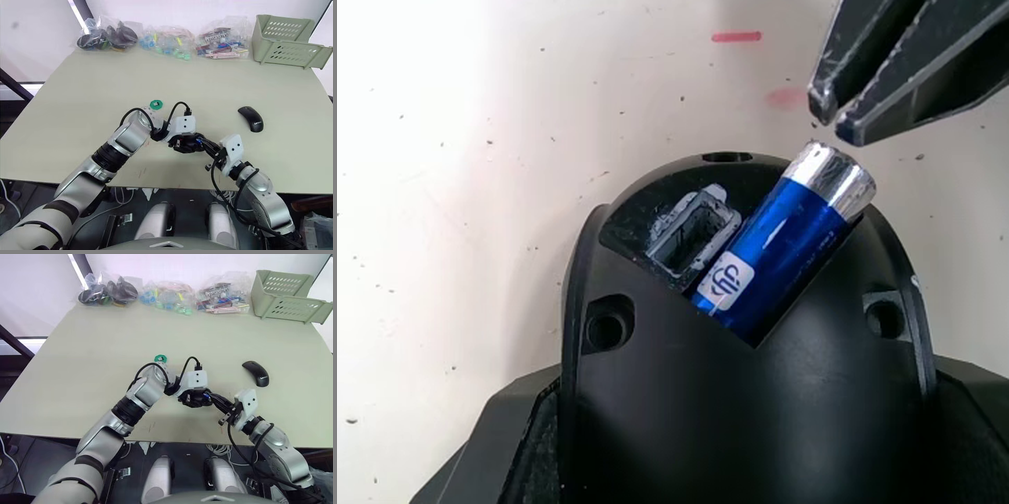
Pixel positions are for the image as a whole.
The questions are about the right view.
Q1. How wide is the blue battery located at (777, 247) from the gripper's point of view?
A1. 1.2 cm.

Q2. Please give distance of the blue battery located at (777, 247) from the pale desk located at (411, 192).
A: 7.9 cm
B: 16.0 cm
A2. A

